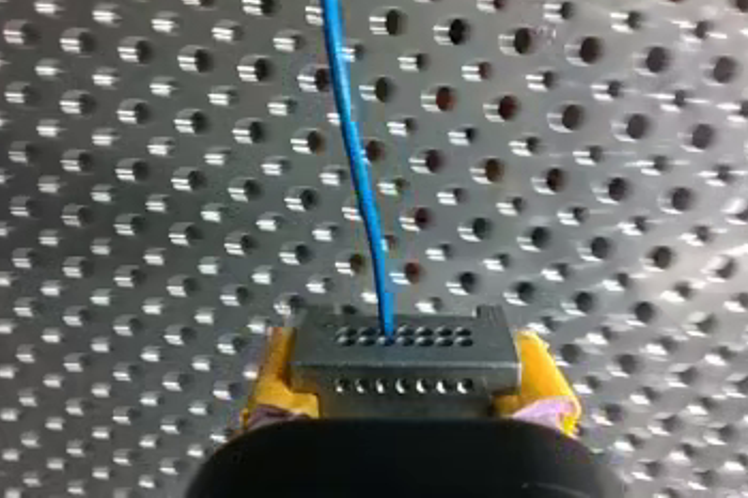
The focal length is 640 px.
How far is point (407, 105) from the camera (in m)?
0.20
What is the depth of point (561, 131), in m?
0.20
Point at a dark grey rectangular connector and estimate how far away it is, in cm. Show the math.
Location: (432, 372)
Opposite edges: (291, 362), (518, 362)
Size in pixels = 518 - 291 = 227 px
True size ≈ 4.1 cm
Depth = focal length × true size / size in pixels = 640 × 4.1 / 227 = 11.6 cm
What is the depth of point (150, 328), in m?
0.24
